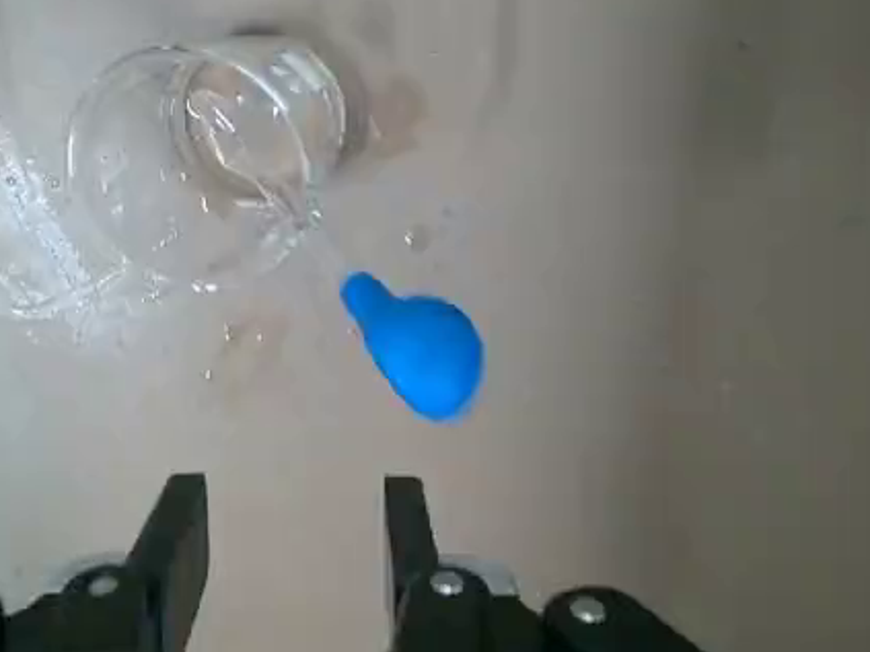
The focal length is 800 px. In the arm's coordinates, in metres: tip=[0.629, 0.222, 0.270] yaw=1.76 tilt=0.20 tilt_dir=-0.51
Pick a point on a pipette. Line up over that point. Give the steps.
Pipette: at (414, 348)
Where the gripper would land: (363, 304)
Gap right in the picture ≈ 0.019 m
Gap up in the picture ≈ 0.009 m, after correcting for the viewing angle (in raw pixels, the point is below the landing spot)
Picture right, in the arm's axes = (cos(yaw), sin(yaw)) = (cos(1.76), sin(1.76)) = (-0.188, 0.982)
Picture up, in the arm's axes = (-sin(yaw), cos(yaw)) = (-0.982, -0.188)
Move = gap right * picture right + gap up * picture up = 0.019 * (-0.188, 0.982) + 0.009 * (-0.982, -0.188) = (-0.012, 0.017) m
Target = tip + move = (0.629, 0.222) + (-0.012, 0.017) = (0.617, 0.239) m
Distance to move = sqrt((-0.012)^2 + 0.017^2) = 0.021 m
Lined up already (within 0.02 m)? 0.021 >= 0.02, so no
